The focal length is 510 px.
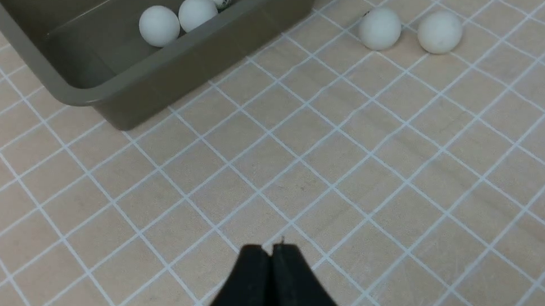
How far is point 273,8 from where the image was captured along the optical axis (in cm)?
46.9

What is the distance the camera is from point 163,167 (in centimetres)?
44.3

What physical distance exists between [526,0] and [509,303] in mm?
332

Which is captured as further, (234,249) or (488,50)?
(488,50)

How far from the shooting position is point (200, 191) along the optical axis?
1.408 feet

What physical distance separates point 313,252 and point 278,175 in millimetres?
75

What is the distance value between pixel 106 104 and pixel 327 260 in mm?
213

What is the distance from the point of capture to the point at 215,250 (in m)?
0.399

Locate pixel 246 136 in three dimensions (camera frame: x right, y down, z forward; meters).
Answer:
(-0.024, -0.015, 0.458)

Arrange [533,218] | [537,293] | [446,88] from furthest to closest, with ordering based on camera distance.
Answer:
[446,88]
[533,218]
[537,293]

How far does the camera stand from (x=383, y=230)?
15.89 inches

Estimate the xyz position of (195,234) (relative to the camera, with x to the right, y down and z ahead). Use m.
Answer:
(-0.062, 0.065, 0.407)

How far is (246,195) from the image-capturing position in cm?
42.5

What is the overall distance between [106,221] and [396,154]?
25.1 cm

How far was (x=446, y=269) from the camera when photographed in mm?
385

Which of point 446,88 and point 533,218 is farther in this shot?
point 446,88

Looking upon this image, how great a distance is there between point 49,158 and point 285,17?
0.849 ft

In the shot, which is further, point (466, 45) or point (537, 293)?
point (466, 45)

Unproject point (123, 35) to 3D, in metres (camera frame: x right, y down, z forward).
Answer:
(-0.156, -0.123, 0.531)

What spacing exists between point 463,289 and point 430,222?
55mm

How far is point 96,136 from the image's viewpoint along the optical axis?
465 mm

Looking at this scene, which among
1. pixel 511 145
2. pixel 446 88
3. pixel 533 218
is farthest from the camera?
pixel 446 88

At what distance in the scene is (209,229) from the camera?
409mm
